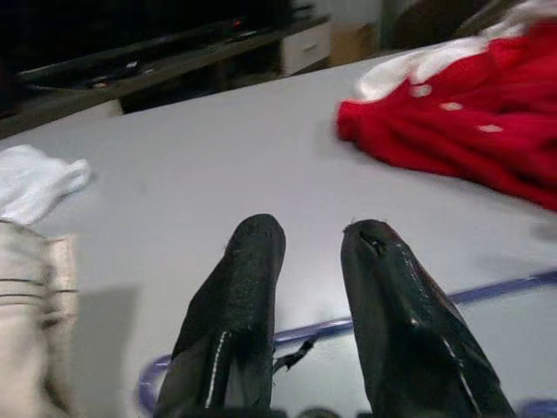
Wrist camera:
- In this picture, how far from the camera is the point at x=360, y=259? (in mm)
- It's roughly 84 millimeters from the lens.
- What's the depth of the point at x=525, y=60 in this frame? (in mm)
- Approximately 435 millimeters.
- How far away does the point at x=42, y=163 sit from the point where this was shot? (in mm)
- The camera is 421 millimeters from the point at x=42, y=163.
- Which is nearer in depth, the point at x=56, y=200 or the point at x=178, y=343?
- That's the point at x=178, y=343.
